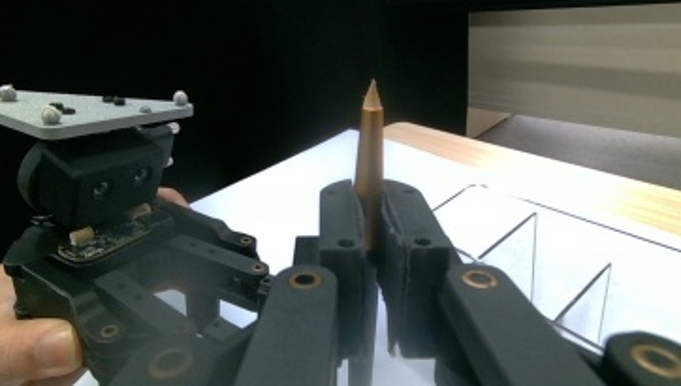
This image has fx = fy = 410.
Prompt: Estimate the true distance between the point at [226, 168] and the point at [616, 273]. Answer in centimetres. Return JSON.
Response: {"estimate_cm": 127.9}

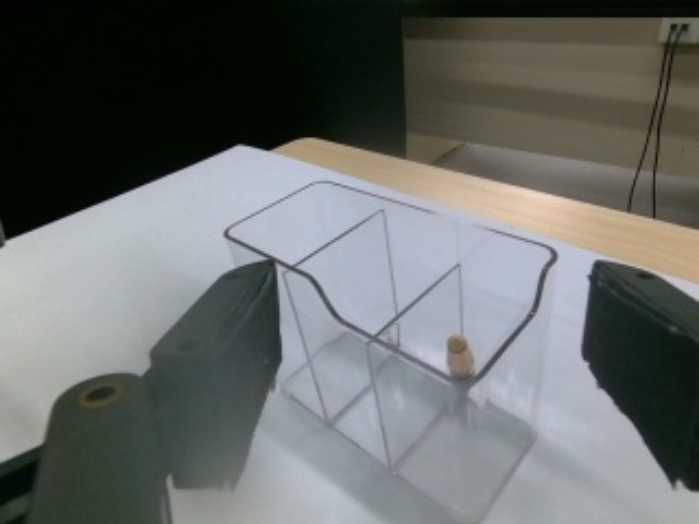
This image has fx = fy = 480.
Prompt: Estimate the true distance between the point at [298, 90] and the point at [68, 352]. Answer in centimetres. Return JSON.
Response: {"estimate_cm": 98.7}

